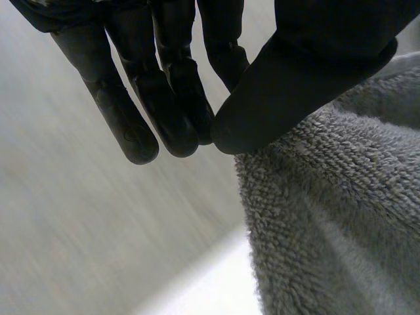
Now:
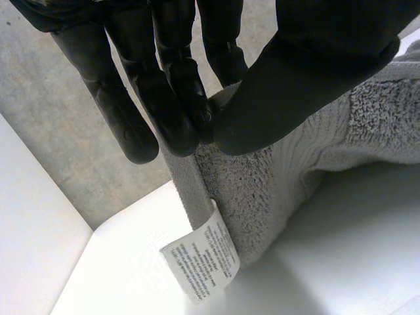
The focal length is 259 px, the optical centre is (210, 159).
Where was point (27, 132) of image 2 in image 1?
out of view
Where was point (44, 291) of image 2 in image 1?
out of view
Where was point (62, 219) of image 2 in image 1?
out of view
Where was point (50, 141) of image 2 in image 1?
out of view
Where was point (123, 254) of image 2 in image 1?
out of view
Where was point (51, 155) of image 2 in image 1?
out of view
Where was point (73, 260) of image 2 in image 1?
out of view
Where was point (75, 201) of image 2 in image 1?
out of view
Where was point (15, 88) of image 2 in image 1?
out of view
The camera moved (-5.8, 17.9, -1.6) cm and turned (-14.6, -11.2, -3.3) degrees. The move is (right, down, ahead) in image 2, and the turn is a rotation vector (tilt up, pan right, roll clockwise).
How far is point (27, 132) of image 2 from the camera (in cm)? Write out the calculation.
Same point in image 1: out of view, so can't triangulate
Depth ≈ 58.1 cm
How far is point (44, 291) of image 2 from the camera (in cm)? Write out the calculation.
Same point in image 1: out of view, so can't triangulate
Depth ≈ 38.7 cm
